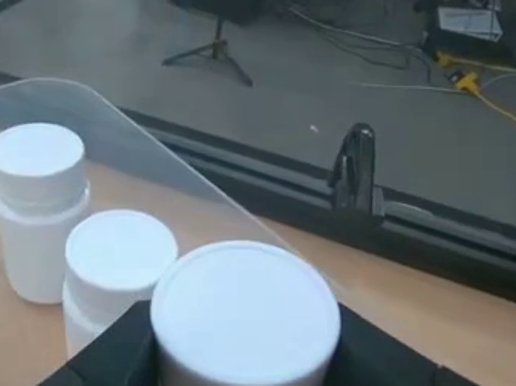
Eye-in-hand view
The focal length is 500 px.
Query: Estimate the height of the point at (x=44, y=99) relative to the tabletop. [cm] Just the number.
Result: 2.6
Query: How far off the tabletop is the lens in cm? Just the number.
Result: 19.3
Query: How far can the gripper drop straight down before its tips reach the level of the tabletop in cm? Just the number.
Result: 10.2
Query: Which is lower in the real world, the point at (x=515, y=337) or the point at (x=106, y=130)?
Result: point at (x=515, y=337)
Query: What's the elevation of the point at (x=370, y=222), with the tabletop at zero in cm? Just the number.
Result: 2.1
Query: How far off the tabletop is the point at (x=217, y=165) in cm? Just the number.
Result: 1.8
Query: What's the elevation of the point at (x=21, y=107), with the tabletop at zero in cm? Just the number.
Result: 2.2
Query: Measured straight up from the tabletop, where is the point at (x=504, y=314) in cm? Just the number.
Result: 0.0
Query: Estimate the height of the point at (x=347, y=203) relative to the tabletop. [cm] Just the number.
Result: 2.4
